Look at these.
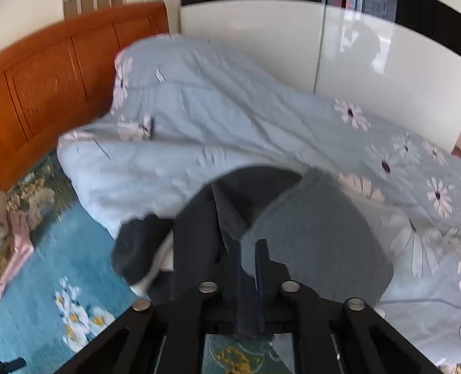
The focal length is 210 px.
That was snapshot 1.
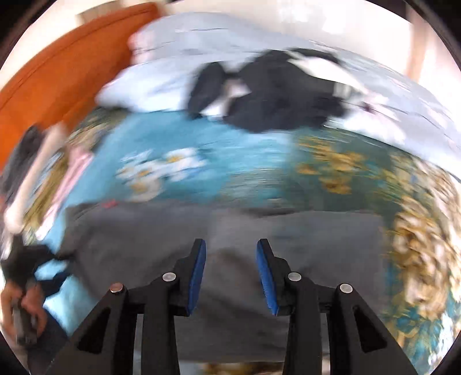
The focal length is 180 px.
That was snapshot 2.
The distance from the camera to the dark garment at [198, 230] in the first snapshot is 38 cm.
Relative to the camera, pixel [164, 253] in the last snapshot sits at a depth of 22 cm.
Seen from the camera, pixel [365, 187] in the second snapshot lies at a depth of 23 cm.
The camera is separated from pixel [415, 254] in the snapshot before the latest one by 29 cm.
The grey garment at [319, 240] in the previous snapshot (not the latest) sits 26 cm from the camera.
